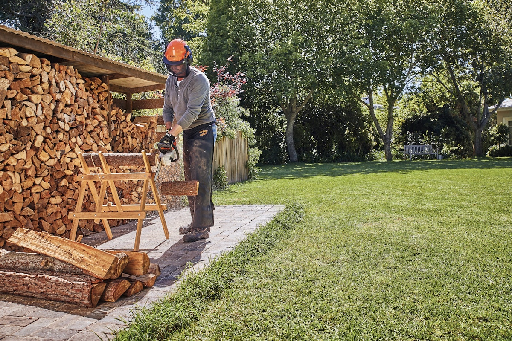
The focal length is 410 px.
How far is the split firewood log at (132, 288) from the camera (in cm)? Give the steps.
Edge pixels: (122, 295), (142, 282)
Physical size ≈ 16.2 cm
Size in the image = √((142 - 122)² + (295 - 282)²) = 24 px
Distance = focal length × physical size / size in the image = 410 × 16.2 / 24 = 276.8 cm
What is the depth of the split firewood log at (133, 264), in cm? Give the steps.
Edge pixels: (104, 251), (147, 255)
Physical size ≈ 32.0 cm
Size in the image = √((147 - 104)² + (255 - 251)²) = 43 px
Distance = focal length × physical size / size in the image = 410 × 32.0 / 43 = 305.1 cm
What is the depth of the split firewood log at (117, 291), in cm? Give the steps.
Edge pixels: (102, 300), (124, 279)
Physical size ≈ 20.8 cm
Size in the image = √((124 - 102)² + (300 - 279)²) = 30 px
Distance = focal length × physical size / size in the image = 410 × 20.8 / 30 = 284.3 cm
